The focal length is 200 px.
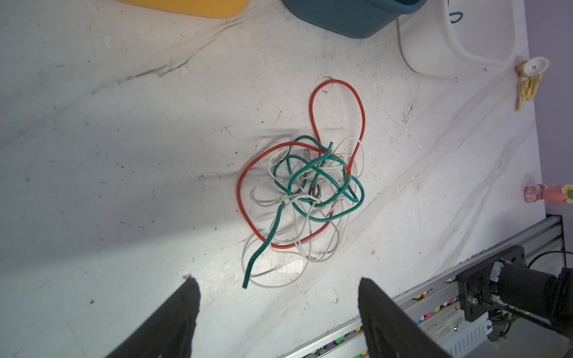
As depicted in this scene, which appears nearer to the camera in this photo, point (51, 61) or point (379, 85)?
point (51, 61)

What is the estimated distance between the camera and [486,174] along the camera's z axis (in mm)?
361

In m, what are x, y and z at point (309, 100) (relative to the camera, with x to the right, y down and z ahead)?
(0.031, -0.080, 0.227)

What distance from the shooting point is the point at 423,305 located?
0.293m

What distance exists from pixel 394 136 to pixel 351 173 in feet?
0.296

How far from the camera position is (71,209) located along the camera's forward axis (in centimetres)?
14.8

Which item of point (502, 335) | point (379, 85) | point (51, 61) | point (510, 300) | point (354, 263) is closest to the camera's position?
point (51, 61)

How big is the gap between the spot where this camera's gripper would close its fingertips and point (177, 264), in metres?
0.120

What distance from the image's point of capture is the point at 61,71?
14.8cm

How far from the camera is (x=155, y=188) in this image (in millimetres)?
168

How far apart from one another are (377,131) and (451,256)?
22.8 cm

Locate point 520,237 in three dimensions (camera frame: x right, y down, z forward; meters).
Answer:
(0.477, 0.114, 0.401)

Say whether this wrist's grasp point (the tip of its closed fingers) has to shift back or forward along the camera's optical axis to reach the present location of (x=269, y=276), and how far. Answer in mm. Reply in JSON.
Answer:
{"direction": "forward", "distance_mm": 109}

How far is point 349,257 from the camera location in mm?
241

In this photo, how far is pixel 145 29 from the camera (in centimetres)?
16.9

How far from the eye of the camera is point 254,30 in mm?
205

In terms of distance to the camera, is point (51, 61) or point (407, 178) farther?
point (407, 178)

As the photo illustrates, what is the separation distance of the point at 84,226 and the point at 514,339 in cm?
67.4

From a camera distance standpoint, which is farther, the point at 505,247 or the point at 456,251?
the point at 505,247

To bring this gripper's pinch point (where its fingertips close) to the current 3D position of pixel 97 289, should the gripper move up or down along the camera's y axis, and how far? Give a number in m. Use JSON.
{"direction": "down", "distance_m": 0.029}

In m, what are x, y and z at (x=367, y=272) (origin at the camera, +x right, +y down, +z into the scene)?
(0.107, 0.112, 0.251)

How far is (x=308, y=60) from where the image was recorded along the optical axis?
0.747ft

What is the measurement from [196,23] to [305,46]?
0.114 m

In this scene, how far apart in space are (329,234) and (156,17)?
256 mm

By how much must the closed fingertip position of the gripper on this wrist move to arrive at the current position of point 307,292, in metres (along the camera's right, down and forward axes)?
(0.029, 0.067, 0.124)

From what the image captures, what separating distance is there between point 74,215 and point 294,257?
0.611 feet

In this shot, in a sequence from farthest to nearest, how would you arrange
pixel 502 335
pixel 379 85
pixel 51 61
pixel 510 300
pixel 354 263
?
pixel 502 335 → pixel 510 300 → pixel 379 85 → pixel 354 263 → pixel 51 61
